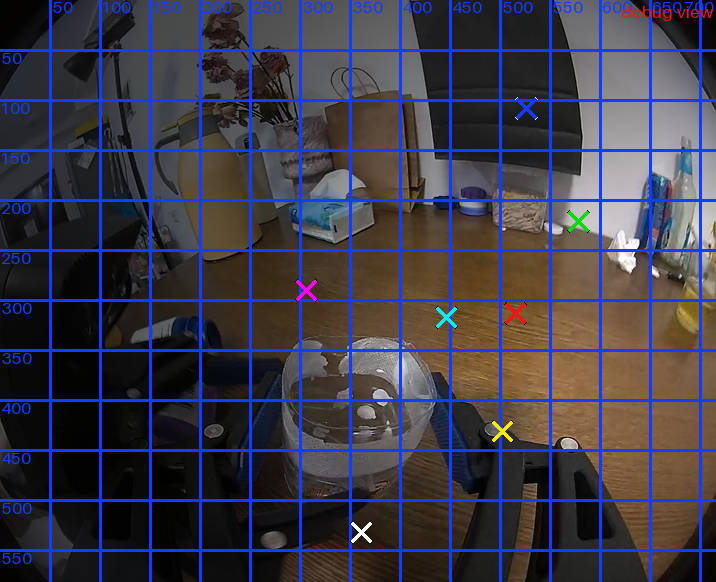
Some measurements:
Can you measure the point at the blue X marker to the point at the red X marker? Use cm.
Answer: 30.0 cm
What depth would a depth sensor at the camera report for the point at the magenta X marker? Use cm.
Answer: 34.6 cm
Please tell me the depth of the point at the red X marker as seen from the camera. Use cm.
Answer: 25.0 cm
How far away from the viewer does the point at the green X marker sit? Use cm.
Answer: 39.5 cm
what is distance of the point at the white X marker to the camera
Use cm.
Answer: 12.1 cm
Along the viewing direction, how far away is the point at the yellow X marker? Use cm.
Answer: 7.1 cm
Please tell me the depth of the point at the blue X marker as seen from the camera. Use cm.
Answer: 25.8 cm
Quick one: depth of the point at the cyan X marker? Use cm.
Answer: 26.5 cm
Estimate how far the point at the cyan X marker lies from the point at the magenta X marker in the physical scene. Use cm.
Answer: 17.5 cm
